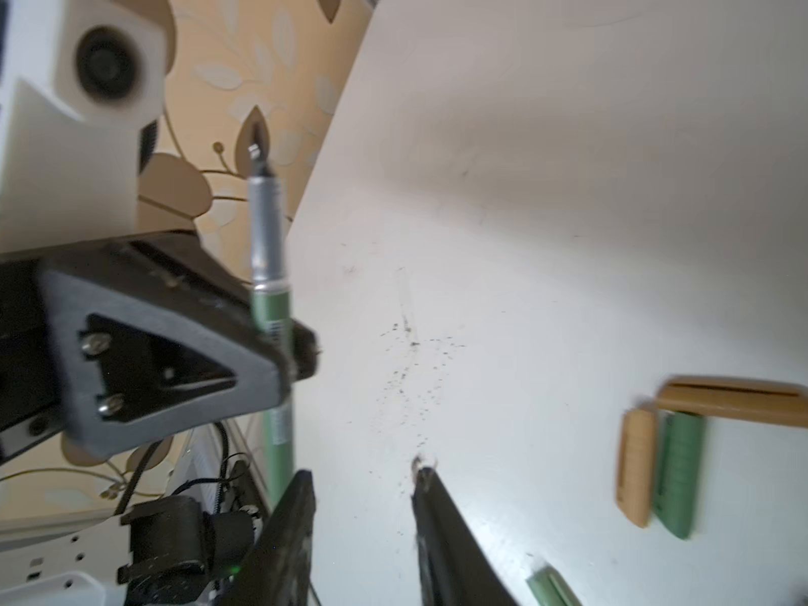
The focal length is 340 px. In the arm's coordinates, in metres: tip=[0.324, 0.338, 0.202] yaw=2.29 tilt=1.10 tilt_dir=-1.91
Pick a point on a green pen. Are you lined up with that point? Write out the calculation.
Green pen: pixel (269, 274)
Where the gripper would land if it went straight down: (568, 469)
Error right in the image ≈ -0.004 m
Error up in the image ≈ 0.051 m
Image right, in the arm's axes = (cos(yaw), sin(yaw)) = (cos(2.29), sin(2.29)) = (-0.659, 0.752)
Image up, in the arm's axes = (-sin(yaw), cos(yaw)) = (-0.752, -0.659)
Move = error right * image right + error up * image up = -0.004 * (-0.659, 0.752) + 0.051 * (-0.752, -0.659) = (-0.036, -0.037) m
New position = tip + move = (0.324, 0.338) + (-0.036, -0.037) = (0.288, 0.301) m
Distance to move = sqrt((-0.036)^2 + (-0.037)^2) = 0.052 m
Lined up (within 0.02 m)? 0.052 >= 0.02, so no
